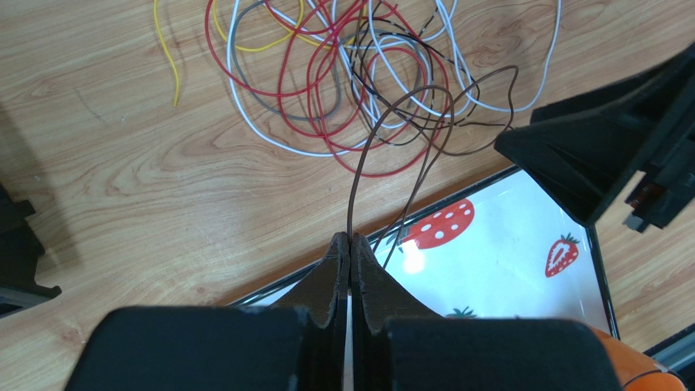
Relative to the camera, pixel (440, 222) sits at a depth of 294 millimetres.
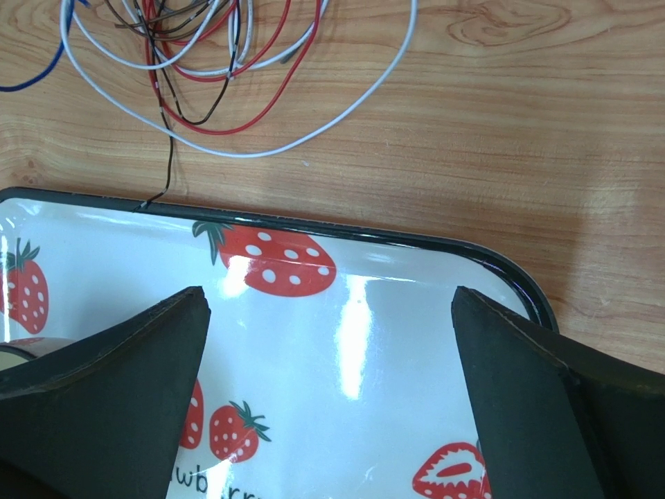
Relative to the camera, pixel (186, 258) sits at a depth of 249 millimetres.
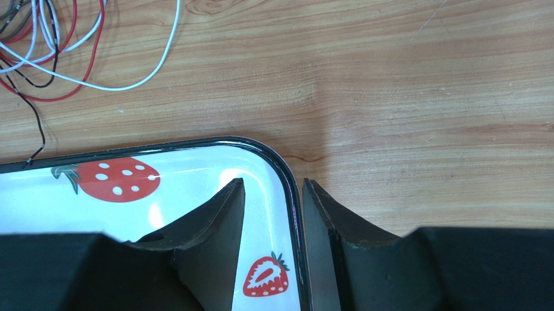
Relative to the camera, pixel (315, 60) sits at a depth of 179 millimetres.
